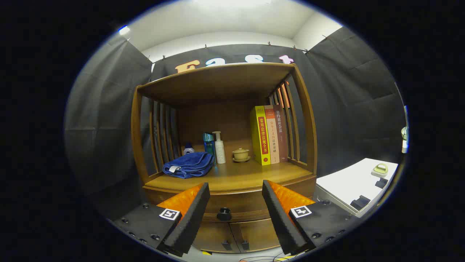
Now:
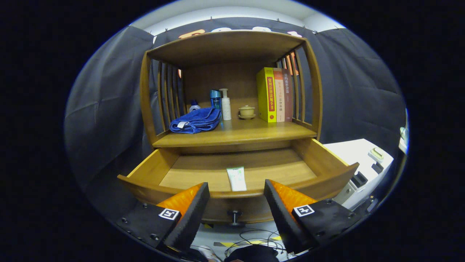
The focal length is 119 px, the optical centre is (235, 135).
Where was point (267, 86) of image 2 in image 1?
[259, 127]
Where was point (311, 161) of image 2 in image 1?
hidden
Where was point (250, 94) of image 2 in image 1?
[244, 135]
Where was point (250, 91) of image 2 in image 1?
[244, 132]
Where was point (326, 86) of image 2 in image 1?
[321, 113]
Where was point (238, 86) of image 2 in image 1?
[231, 126]
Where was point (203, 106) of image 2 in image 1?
[197, 149]
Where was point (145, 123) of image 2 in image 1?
[137, 164]
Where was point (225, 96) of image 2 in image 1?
[218, 140]
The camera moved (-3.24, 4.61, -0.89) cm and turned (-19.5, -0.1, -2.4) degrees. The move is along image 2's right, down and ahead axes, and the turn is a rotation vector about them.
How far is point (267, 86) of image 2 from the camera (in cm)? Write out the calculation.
In image 1: (259, 127)
Lens distortion: too large to triangulate
Depth by eye ~ 47.5 cm
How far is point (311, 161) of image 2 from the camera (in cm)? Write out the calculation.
In image 1: hidden, so can't triangulate
Depth by eye ~ 34.9 cm
